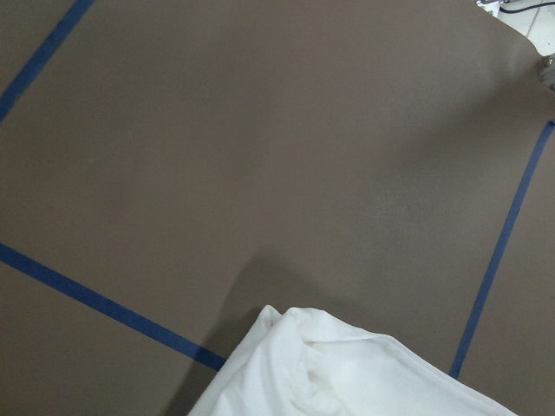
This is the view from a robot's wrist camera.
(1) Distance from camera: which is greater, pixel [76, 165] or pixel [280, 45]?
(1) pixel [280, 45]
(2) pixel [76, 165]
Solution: (1)
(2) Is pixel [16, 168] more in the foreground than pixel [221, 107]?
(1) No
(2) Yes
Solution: (2)
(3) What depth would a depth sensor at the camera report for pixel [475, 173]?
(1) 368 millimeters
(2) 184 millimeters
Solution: (1)
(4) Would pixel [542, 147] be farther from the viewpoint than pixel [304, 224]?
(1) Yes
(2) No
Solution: (1)
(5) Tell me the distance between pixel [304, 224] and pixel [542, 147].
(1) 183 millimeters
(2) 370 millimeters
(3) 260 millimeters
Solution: (3)
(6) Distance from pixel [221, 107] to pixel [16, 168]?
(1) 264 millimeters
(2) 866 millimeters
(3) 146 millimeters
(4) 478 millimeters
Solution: (3)
